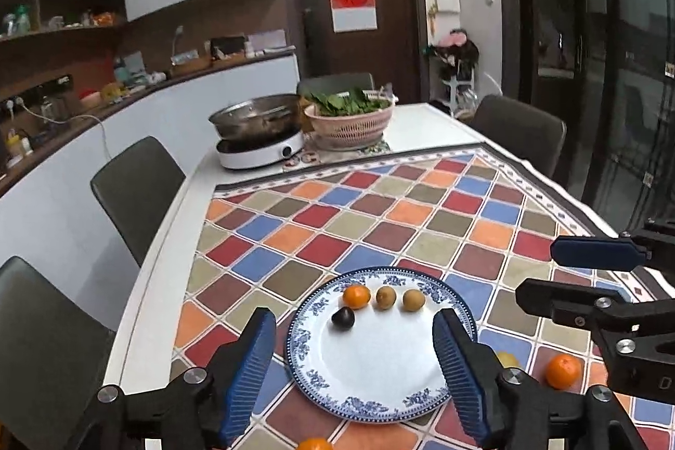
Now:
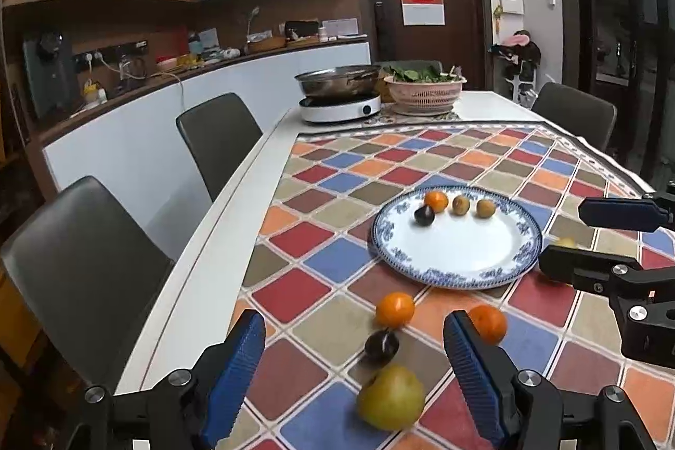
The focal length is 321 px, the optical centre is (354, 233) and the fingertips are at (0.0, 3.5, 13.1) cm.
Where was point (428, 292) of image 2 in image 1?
[347, 426]
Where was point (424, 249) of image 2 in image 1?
[343, 368]
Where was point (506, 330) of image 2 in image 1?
out of view
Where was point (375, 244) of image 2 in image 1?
[289, 365]
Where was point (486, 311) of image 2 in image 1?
out of view
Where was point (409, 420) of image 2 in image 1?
out of view
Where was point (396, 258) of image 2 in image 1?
[311, 385]
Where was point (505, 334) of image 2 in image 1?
out of view
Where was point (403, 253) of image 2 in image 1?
[319, 377]
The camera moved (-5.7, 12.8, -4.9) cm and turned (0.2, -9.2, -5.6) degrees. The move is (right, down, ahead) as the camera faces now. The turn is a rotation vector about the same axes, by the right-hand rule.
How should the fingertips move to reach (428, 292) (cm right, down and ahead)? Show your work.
Match in image 1: (347, 426)
Lens distortion: too large to triangulate
Estimated depth ≈ 32.3 cm
Right of the camera ≈ 7.7 cm
Down from the camera ≈ 6.2 cm
Offset = (right, down, depth) - fingertips = (7.7, 6.2, 32.3) - (0.0, 3.5, 13.1) = (7.7, 2.7, 19.2) cm
Between the fingers? no
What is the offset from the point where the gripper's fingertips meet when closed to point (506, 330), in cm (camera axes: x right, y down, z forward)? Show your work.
Match in image 1: out of view, so can't triangulate
Estimated depth ≈ 24.3 cm
Right of the camera ≈ 13.0 cm
Down from the camera ≈ 8.3 cm
Offset = (right, down, depth) - fingertips = (13.0, 8.3, 24.3) - (0.0, 3.5, 13.1) = (13.0, 4.8, 11.2) cm
Between the fingers? no
